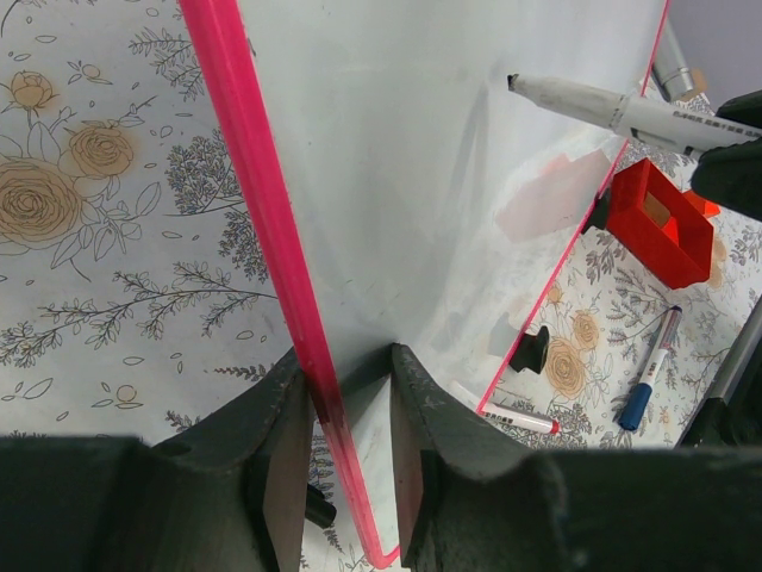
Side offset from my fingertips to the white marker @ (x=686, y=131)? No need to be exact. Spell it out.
Three inches to the right.
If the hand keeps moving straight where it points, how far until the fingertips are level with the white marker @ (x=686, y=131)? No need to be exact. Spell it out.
One inch.
